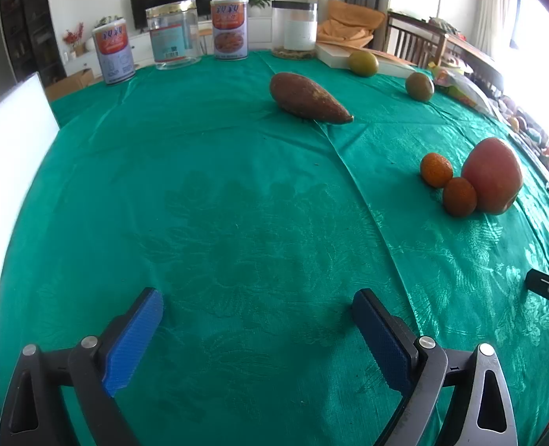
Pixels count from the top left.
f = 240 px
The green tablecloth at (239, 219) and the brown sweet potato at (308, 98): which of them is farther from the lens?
The brown sweet potato

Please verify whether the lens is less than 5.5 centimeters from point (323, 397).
No

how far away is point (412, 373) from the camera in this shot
About 5.9 centimeters

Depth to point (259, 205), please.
About 15.1 centimeters

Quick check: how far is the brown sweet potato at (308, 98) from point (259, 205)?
About 11.8 centimeters

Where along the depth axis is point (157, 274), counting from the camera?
About 11.8 centimeters

